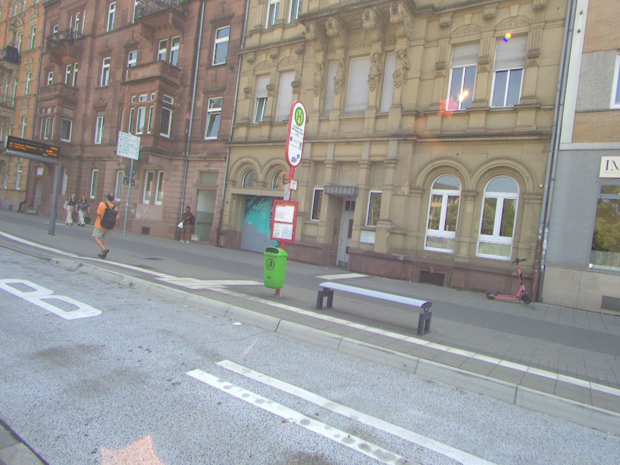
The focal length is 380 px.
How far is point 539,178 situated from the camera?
1100cm

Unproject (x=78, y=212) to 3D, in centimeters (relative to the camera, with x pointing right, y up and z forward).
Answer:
(-1321, 109, 2286)

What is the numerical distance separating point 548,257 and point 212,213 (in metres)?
16.0

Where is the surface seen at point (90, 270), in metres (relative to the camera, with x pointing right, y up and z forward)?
(-4.54, -0.76, 8.23)

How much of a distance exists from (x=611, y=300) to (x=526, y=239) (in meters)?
2.62

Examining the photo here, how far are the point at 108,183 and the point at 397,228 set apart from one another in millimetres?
19600

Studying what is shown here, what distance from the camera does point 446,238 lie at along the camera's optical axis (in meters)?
12.9

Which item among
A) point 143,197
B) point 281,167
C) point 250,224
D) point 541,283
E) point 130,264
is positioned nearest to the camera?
point 130,264

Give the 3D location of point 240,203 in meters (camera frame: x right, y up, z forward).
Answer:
(-3.31, 1.36, 18.78)

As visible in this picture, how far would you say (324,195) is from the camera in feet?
49.0

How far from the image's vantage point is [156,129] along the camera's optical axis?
2004cm

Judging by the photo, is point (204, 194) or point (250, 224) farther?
point (204, 194)

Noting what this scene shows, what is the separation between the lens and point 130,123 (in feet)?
71.0

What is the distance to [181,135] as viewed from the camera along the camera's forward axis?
20453mm

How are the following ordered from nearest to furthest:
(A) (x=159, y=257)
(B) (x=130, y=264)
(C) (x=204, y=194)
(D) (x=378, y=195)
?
(B) (x=130, y=264), (A) (x=159, y=257), (D) (x=378, y=195), (C) (x=204, y=194)

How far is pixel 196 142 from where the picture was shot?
20.0m

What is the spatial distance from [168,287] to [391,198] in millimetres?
8626

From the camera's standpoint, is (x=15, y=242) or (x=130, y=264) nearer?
(x=130, y=264)

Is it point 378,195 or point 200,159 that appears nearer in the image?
point 378,195

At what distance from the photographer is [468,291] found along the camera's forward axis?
11.8 meters

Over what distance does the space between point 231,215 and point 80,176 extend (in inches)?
572

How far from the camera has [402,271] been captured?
12.9 m

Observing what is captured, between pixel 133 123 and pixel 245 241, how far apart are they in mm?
8947
